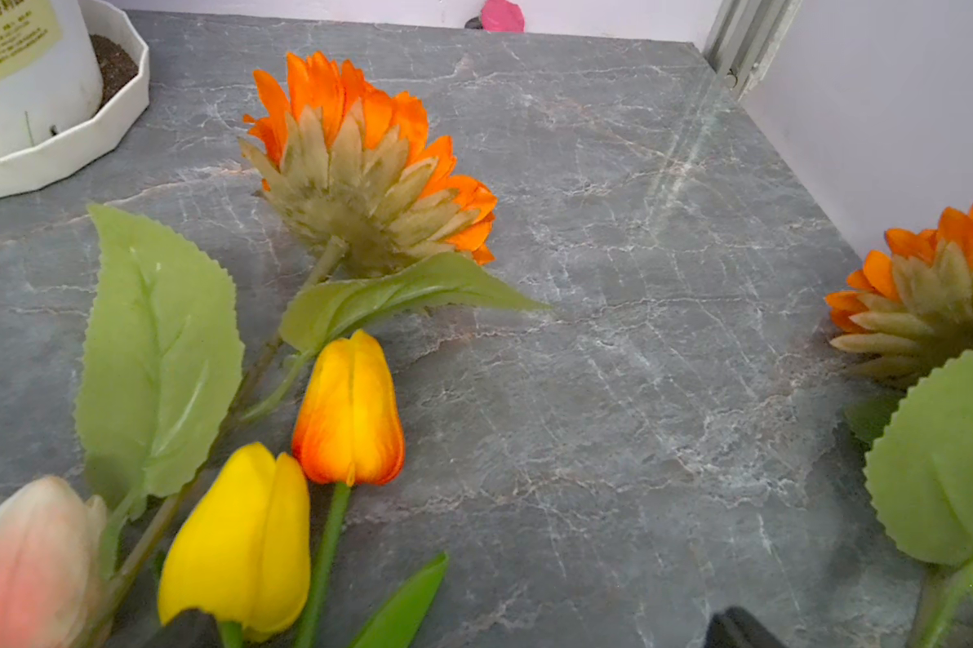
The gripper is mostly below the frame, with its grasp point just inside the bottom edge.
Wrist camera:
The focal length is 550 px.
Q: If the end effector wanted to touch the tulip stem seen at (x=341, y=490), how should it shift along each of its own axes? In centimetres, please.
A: Left 3 cm, then down 2 cm, then forward 6 cm
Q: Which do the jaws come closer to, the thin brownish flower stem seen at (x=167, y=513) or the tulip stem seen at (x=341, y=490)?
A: The tulip stem
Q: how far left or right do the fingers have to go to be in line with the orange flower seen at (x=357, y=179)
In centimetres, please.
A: Left 3 cm
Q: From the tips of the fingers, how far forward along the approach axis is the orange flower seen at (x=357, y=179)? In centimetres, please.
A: About 12 cm
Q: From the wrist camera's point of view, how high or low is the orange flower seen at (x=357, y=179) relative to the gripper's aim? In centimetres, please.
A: Up 5 cm
